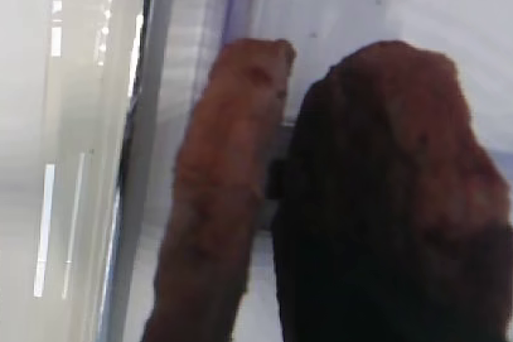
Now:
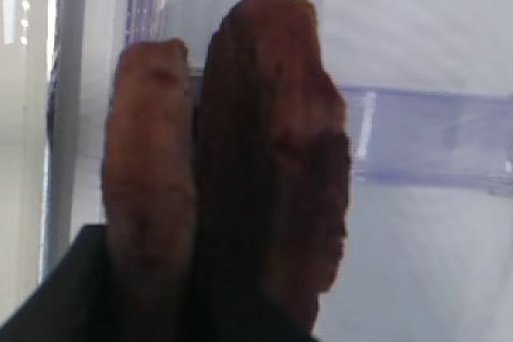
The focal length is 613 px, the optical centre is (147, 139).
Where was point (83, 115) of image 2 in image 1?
[155, 162]
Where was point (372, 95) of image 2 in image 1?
hidden
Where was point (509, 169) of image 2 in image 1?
out of view
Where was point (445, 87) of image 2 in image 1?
out of view
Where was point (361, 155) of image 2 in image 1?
hidden
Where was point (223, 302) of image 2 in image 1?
on the gripper
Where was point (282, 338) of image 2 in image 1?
on the gripper
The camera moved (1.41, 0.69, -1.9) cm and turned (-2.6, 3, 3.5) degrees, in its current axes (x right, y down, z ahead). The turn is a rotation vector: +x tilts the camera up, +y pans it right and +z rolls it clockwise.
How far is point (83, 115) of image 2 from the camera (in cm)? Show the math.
Same point in image 1: (155, 162)
Lens distortion: small
Without the rotation = (155, 162) rotated by (2.6, -3, -3.5) degrees = (123, 135)
Shift in x = 123 - 83 = 40 px
Pixels from centre = 123 - 147 = -24 px
Depth = (focal length × move right - pixels from centre × move ahead) / shift = (613 × 1.41 - (-24) × (-1.9)) / 40 = (864.33 - 45.6) / 40 = 818.73 / 40 = 20.5 cm
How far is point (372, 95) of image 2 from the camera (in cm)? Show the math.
Same point in image 1: hidden, so can't triangulate
Depth by eye ≈ 21.4 cm
